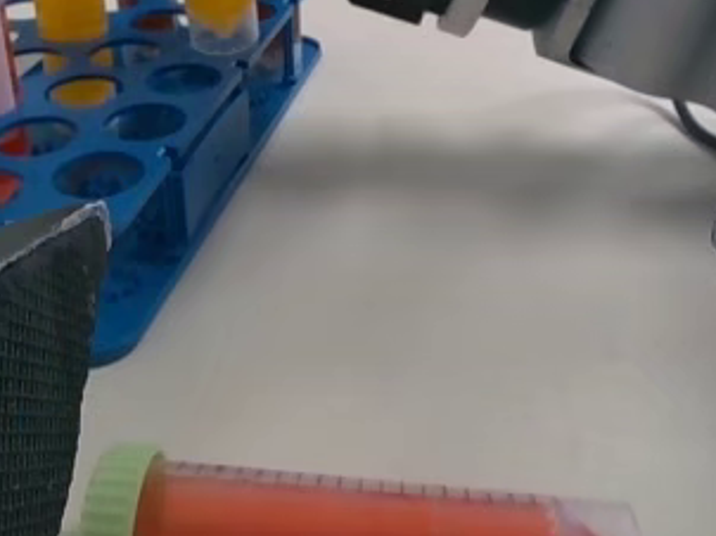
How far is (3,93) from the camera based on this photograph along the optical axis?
1.012 ft

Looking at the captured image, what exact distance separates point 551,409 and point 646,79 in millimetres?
132

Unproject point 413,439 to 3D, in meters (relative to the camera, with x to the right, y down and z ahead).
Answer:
(0.015, 0.045, 0.255)

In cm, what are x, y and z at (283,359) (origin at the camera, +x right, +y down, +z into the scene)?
(-2.2, 2.6, 28.0)

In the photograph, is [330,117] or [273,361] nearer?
[273,361]

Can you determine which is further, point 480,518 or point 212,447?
point 212,447

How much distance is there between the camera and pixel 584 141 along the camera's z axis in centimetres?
38.7

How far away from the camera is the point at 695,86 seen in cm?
32.7

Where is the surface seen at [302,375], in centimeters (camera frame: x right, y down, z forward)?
(-1.6, 3.0, 27.5)

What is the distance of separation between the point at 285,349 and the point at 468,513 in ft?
0.305

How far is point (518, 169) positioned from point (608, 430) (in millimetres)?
136

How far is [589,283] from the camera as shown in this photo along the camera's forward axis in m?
0.309

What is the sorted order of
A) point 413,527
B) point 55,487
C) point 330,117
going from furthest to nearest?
point 330,117 → point 413,527 → point 55,487

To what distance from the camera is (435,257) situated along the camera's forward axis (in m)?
0.322

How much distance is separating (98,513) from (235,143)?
18.2cm

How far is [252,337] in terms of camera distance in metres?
0.288

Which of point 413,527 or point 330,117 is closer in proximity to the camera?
point 413,527

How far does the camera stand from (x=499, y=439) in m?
0.256

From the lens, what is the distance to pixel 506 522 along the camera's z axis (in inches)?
8.08

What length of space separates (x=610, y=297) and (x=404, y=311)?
0.066 meters

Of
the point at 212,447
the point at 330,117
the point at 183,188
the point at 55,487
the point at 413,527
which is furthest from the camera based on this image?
the point at 330,117

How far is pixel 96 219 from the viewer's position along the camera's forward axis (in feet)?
0.320

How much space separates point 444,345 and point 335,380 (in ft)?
0.118
